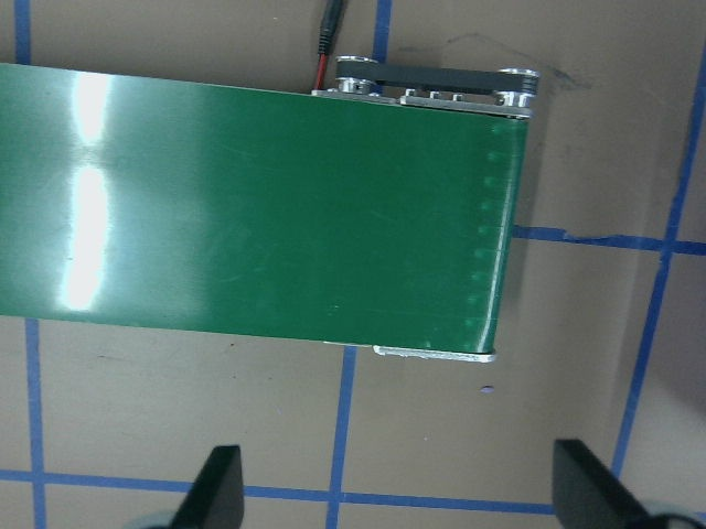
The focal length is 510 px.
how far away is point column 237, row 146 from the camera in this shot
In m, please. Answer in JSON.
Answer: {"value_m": 0.30}
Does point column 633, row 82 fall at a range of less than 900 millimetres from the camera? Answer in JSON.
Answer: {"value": true}
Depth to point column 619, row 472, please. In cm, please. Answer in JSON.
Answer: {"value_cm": 44}
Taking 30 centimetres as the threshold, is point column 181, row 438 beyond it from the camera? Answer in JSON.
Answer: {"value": true}
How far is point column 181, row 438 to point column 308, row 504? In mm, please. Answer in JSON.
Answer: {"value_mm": 120}
